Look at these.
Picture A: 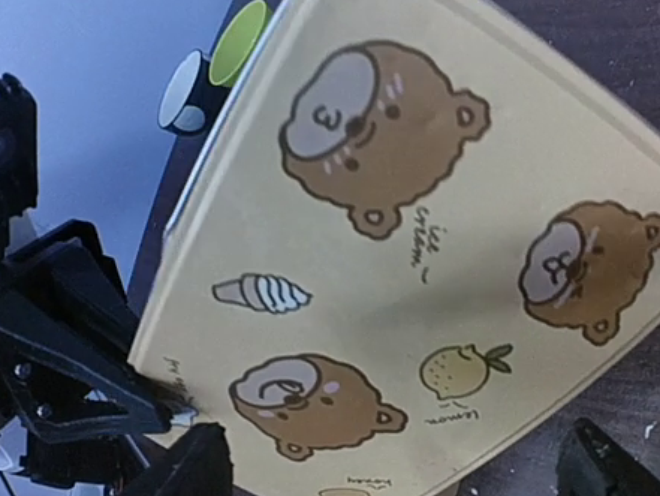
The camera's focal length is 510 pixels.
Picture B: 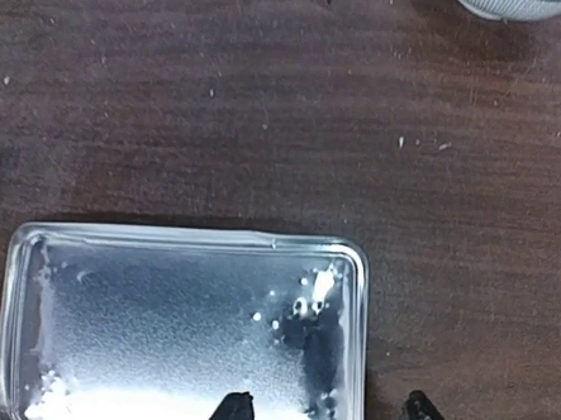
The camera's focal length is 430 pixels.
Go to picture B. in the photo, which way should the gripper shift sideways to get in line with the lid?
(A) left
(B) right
(A)
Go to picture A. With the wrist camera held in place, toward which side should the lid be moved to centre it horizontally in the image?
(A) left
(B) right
(A)
